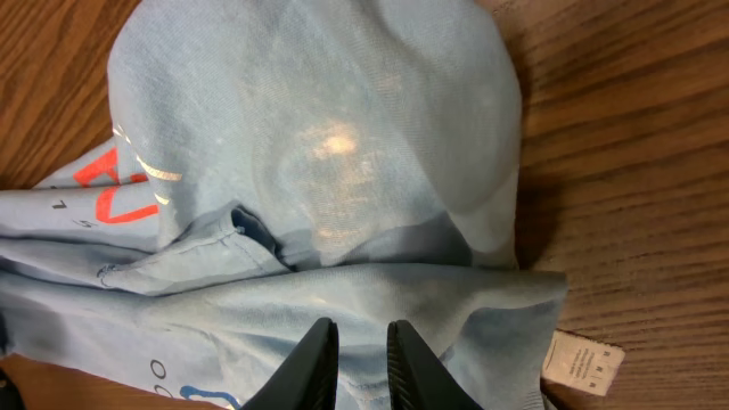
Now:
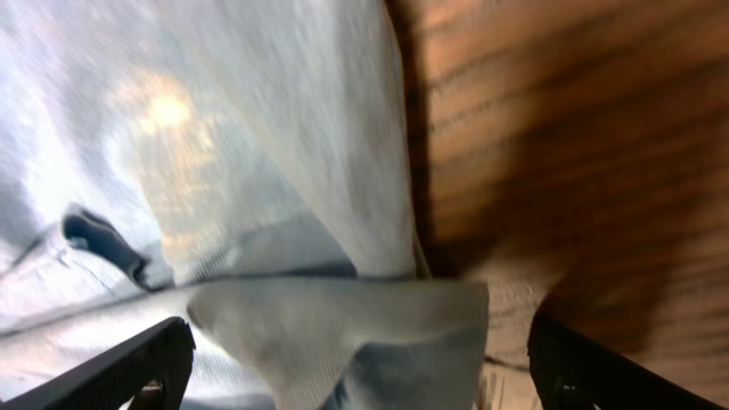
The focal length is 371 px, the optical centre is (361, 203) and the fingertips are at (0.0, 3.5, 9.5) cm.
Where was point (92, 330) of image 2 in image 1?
[249, 295]
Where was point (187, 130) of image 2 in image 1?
[353, 159]
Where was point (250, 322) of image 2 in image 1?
[401, 293]
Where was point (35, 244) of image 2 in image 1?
[190, 227]
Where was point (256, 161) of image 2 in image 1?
[402, 183]
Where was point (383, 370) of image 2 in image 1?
[483, 327]
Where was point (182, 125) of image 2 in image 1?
[349, 156]
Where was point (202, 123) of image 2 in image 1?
[365, 155]
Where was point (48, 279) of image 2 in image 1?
[204, 255]
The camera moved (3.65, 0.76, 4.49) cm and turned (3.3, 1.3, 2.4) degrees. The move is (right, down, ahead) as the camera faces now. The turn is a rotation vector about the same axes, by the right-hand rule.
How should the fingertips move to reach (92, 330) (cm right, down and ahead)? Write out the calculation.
Same point in image 1: (249, 295)
Lens distortion: small
Without the rotation = (249, 295) rotated by (-3.3, -1.3, -2.4) degrees = (242, 324)
Shift in x = 242 - 92 = 150 px
Pixels from centre = 242 - 361 = -119 px
Depth = (focal length * move right - pixels from centre * move ahead) / shift = (371 * 3.65 - (-119) * 4.49) / 150 = (1354.15 - (-534.31)) / 150 = 1888.46 / 150 = 12.6 cm
Right of the camera ≈ -9.3 cm
Down from the camera ≈ 4.4 cm
From the fingertips = (right, down, depth) - fingertips = (-9.3, 4.4, 12.6) - (0.0, 3.5, 9.5) = (-9.3, 0.9, 3.1) cm
Would closing now pinch that exact spot? no
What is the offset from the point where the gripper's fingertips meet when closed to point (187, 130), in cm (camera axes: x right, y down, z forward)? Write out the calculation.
Same point in image 1: (353, 159)
Lens distortion: small
Without the rotation = (353, 159) rotated by (-3.3, -1.3, -2.4) degrees = (343, 181)
Shift in x = 343 - 187 = 156 px
Pixels from centre = 343 - 361 = -18 px
Depth = (focal length * move right - pixels from centre * move ahead) / shift = (371 * 3.65 - (-18) * 4.49) / 156 = (1354.15 - (-80.82)) / 156 = 1434.97 / 156 = 9.2 cm
Right of the camera = (x - centre x) * depth / focal length = (187 - 361) * 9.2 / 371 = -4.3 cm
Down from the camera = (y - centre y) * depth / focal length = (130 - 203) * 9.2 / 371 = -1.8 cm
From the fingertips = (right, down, depth) - fingertips = (-4.3, -1.8, 9.2) - (0.0, 3.5, 9.5) = (-4.3, -5.3, -0.3) cm
Would closing now pinch that exact spot? no
